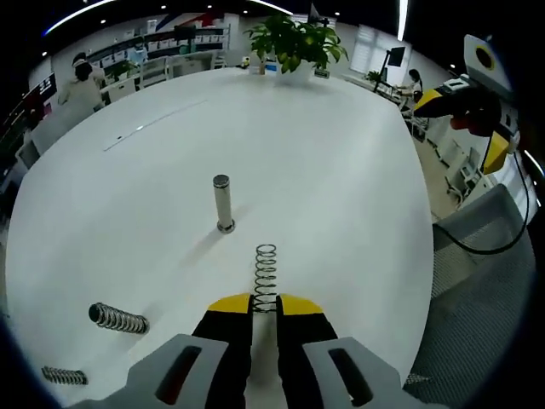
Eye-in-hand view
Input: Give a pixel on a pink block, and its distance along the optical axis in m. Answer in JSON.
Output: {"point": null, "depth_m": null}
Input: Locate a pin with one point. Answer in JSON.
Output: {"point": [222, 202]}
